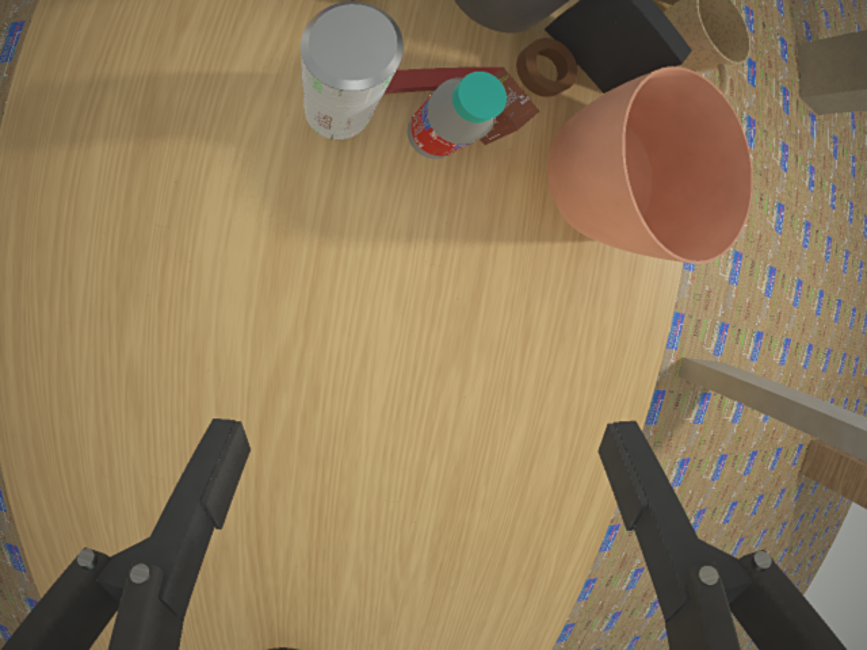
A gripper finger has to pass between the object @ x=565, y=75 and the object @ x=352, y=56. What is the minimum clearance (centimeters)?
13.3 cm

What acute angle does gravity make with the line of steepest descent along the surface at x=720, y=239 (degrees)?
1 deg

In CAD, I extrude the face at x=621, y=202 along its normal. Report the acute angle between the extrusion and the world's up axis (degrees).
89 deg

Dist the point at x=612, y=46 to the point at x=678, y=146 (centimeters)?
11.5 cm

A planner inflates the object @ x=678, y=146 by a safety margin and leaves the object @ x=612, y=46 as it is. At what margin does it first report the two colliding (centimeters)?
0.9 cm

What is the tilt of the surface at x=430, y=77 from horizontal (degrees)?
0 deg

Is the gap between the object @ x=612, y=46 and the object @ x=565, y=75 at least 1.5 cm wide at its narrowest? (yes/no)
No

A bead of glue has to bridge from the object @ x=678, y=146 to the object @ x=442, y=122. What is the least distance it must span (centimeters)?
7.2 cm

